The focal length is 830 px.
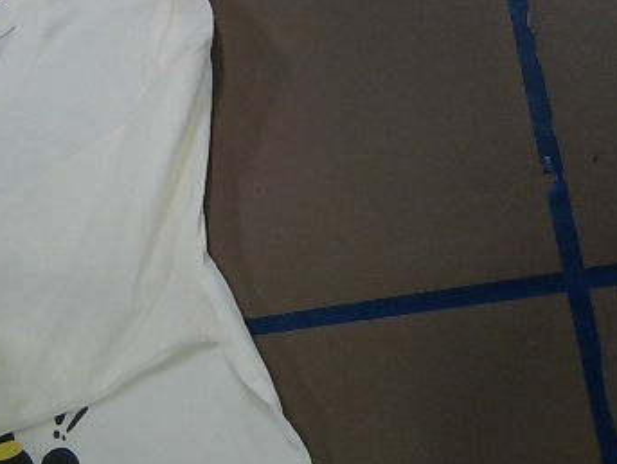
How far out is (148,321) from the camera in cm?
50.2

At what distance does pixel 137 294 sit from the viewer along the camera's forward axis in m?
0.507

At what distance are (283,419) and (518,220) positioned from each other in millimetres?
163

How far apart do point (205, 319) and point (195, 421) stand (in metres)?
0.057

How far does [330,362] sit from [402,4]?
0.665 feet

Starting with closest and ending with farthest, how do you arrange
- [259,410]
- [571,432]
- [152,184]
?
[571,432], [259,410], [152,184]

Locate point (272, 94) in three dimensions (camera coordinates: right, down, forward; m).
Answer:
(-0.021, -0.082, 0.490)

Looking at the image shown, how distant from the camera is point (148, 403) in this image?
19.48 inches

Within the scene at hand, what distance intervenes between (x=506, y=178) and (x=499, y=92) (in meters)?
0.046

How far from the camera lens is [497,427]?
0.426m

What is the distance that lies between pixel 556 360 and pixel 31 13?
0.407 m

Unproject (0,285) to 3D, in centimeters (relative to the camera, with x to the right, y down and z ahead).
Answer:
(-20.5, 3.6, 54.5)

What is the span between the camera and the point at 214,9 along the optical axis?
1.674 feet

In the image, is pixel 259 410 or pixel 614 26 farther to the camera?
pixel 259 410

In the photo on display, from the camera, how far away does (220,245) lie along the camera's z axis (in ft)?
1.612

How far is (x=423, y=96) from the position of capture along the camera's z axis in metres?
0.455

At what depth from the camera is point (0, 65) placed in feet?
1.866

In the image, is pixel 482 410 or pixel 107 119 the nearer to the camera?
pixel 482 410

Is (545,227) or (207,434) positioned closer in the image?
(545,227)

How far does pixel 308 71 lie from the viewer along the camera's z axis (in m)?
0.482

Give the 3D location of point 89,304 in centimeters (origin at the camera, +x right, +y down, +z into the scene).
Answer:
(-13.7, 4.6, 51.7)

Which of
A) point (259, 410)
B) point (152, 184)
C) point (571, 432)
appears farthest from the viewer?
point (152, 184)

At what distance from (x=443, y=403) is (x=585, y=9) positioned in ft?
0.699
